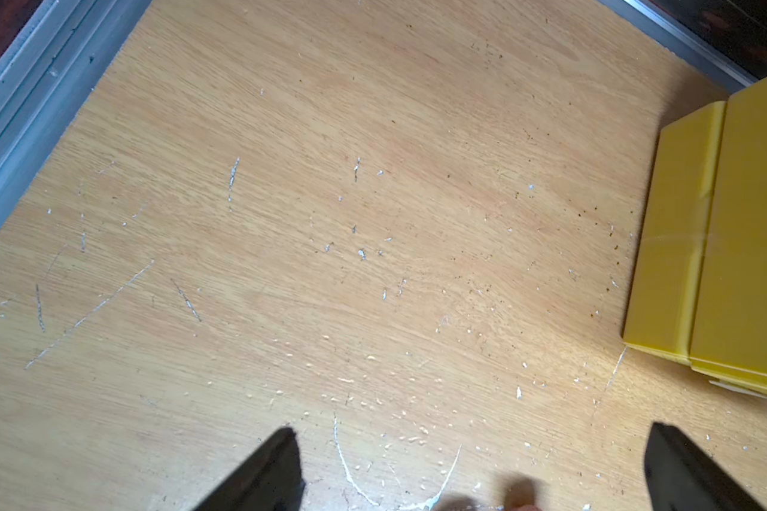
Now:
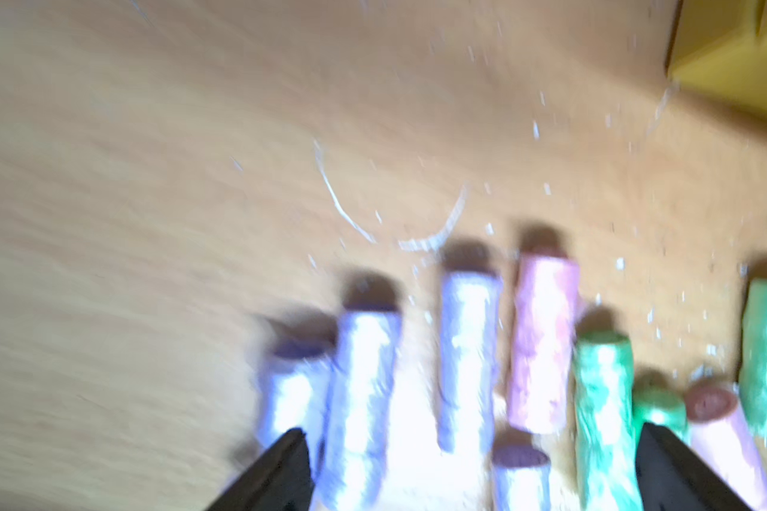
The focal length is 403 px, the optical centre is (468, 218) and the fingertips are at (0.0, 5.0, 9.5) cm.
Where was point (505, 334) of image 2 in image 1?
out of view
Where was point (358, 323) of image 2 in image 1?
out of view
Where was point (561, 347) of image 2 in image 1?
out of view
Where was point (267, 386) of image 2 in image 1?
out of view
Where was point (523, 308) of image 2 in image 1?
out of view
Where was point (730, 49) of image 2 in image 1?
[669, 358]
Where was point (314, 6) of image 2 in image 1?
[343, 300]
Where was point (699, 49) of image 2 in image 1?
[645, 344]
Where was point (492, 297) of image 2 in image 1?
out of view
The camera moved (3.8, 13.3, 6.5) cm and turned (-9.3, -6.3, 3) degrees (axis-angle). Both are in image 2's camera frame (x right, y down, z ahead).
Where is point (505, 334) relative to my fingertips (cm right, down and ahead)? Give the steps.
Match in image 1: out of view, so can't triangulate
Depth by eye: about 27.6 cm
Right of the camera: about 2.6 cm
Down from the camera: about 7.5 cm
From the fingertips = (right, down, depth) - fingertips = (2.6, 7.5, 27.6) - (0.0, 5.0, 9.5) = (2.6, 2.5, 18.1) cm
Between the fingers? no
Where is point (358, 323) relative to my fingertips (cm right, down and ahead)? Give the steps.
Match in image 1: out of view, so can't triangulate
Depth by eye: about 22.5 cm
Right of the camera: about -6.2 cm
Down from the camera: about 5.5 cm
From the fingertips = (right, down, depth) - fingertips = (-6.2, 5.5, 22.5) - (0.0, 5.0, 9.5) = (-6.2, 0.5, 13.0) cm
Between the fingers? no
